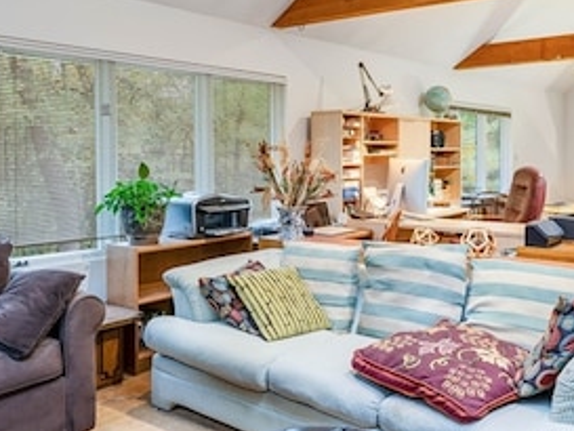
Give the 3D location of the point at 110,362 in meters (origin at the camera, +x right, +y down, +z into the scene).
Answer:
(-1.02, 0.87, 3.93)

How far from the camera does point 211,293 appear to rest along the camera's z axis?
11.0 ft

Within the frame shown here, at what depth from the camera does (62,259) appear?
408cm

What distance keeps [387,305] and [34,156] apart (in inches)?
91.5

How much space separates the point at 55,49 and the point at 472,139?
5565 mm

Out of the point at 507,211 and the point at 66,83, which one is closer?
the point at 66,83

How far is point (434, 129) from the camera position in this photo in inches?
276

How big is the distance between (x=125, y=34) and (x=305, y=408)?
110 inches

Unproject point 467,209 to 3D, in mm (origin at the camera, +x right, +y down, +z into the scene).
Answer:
(1949, -64, 6914)

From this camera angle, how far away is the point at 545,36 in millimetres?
7340

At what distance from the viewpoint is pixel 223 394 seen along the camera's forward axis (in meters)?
3.11

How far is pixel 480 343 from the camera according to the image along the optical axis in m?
2.47

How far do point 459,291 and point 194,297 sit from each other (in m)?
1.37

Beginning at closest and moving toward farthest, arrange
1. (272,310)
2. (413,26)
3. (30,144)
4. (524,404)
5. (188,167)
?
(524,404), (272,310), (30,144), (188,167), (413,26)

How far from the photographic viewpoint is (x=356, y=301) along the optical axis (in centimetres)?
332

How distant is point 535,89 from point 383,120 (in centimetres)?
400

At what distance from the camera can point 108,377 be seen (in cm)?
393

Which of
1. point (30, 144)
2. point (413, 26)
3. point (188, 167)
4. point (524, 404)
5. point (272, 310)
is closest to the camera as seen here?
point (524, 404)

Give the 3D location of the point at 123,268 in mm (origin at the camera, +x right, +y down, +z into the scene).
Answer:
(-973, 321, 4050)

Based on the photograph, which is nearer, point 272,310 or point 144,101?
point 272,310

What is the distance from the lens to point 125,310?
4.00 meters

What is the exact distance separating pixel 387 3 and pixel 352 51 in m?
1.40

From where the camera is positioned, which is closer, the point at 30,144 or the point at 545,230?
the point at 545,230
